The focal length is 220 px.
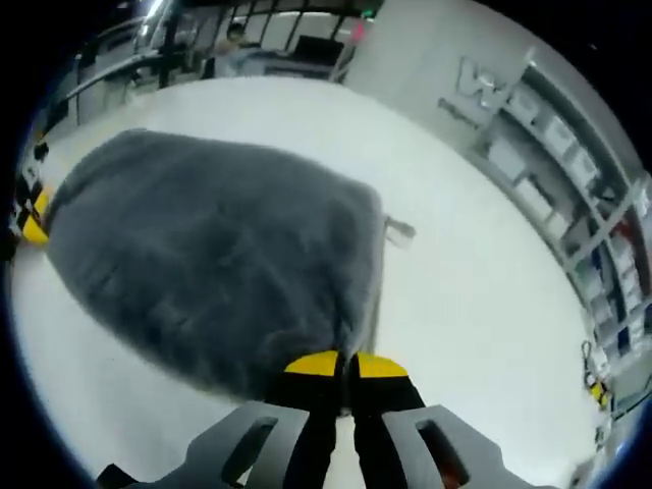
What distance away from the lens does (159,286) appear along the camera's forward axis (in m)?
0.09

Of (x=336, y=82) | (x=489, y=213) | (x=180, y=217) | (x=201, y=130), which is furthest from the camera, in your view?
(x=336, y=82)

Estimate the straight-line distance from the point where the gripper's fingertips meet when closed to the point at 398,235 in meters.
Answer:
0.12

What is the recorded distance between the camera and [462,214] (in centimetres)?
30.8

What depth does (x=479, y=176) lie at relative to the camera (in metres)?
0.59

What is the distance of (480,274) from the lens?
228 mm

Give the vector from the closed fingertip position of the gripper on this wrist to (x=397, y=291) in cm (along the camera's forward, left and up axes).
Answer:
(3.8, -3.5, 2.5)

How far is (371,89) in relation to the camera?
1.99 metres

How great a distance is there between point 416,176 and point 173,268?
0.34 meters

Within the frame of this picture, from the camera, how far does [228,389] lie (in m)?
0.08

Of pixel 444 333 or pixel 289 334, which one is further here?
pixel 444 333

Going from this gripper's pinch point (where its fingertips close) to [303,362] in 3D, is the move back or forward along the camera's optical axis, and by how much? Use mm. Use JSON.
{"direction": "back", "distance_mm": 41}

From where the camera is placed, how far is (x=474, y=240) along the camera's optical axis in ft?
0.90

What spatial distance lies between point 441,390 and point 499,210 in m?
0.53

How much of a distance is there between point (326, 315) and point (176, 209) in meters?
0.12

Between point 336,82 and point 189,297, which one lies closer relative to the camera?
point 189,297

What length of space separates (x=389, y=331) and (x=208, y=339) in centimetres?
11.5

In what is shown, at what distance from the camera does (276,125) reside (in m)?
0.28

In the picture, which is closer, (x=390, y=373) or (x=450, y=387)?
(x=390, y=373)

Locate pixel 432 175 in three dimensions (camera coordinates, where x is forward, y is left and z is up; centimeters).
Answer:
(36.3, -17.5, 14.8)

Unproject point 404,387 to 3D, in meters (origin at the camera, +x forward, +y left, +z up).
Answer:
(0.070, -0.026, -0.052)

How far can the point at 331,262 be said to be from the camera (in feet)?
0.42

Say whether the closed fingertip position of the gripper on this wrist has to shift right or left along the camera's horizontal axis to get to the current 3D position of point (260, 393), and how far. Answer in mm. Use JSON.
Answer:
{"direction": "left", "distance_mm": 50}

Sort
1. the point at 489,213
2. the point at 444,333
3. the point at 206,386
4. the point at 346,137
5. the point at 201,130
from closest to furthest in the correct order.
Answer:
the point at 206,386 → the point at 444,333 → the point at 201,130 → the point at 346,137 → the point at 489,213

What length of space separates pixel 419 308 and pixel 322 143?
0.25m

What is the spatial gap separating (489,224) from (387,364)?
0.39 meters

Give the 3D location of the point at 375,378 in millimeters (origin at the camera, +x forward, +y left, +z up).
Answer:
(78, -15, -51)
